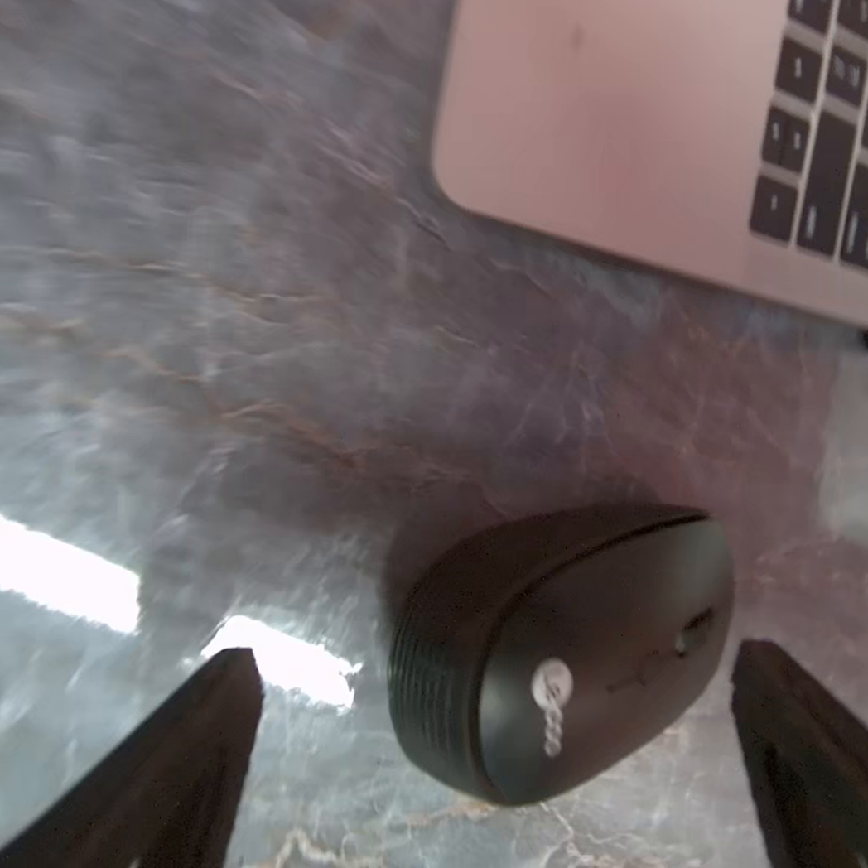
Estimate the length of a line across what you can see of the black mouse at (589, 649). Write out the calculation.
Actual size ≈ 9.0 cm
Edges: (388, 684), (728, 626)
Size in the image = √((728 − 388)² + (684 − 626)²) = 345 px
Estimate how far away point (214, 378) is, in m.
0.12
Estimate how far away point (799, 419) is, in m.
0.18
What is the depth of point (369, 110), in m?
0.13
